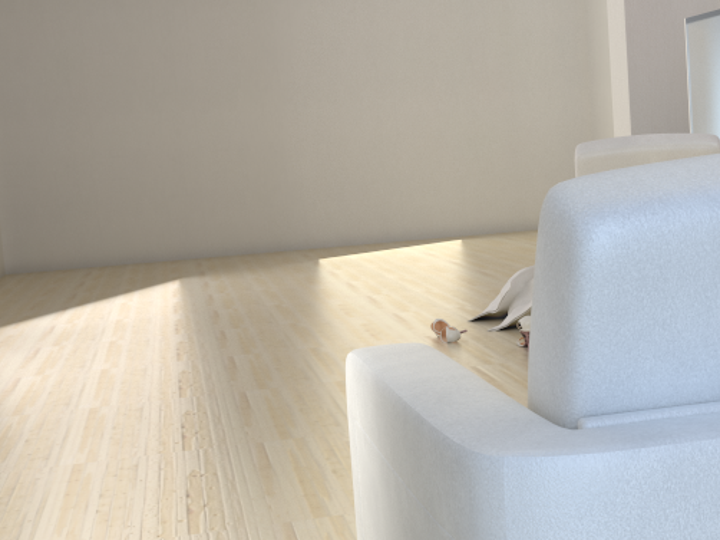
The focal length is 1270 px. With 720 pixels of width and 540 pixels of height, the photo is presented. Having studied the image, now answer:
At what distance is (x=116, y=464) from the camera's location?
3.85 meters

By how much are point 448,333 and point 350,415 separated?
3.56 meters

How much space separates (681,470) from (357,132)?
1050cm

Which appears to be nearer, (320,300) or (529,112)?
(320,300)

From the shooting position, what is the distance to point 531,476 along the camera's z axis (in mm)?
1259

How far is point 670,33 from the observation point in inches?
350

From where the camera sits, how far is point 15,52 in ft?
36.6

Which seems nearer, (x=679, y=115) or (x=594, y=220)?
(x=594, y=220)

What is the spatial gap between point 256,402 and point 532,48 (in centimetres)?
790

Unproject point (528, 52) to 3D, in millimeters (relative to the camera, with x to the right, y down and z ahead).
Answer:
(1579, -2036, 11824)

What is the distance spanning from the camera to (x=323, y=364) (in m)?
5.34

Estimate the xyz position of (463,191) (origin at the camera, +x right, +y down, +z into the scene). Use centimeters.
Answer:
(97, -73, 1184)

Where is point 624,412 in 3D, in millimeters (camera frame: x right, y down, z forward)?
(291, 157, 1379)

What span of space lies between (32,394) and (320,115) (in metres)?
6.75

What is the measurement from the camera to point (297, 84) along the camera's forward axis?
11538 millimetres

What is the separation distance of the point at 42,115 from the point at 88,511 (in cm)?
837

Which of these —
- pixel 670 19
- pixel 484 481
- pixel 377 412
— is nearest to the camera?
pixel 484 481

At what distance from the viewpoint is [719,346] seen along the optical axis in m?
1.38

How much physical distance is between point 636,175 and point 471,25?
1059 cm

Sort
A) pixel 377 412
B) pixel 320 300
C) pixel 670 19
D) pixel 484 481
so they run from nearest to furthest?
1. pixel 484 481
2. pixel 377 412
3. pixel 320 300
4. pixel 670 19

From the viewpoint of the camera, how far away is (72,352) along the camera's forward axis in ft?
20.5

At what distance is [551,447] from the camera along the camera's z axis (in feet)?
4.18
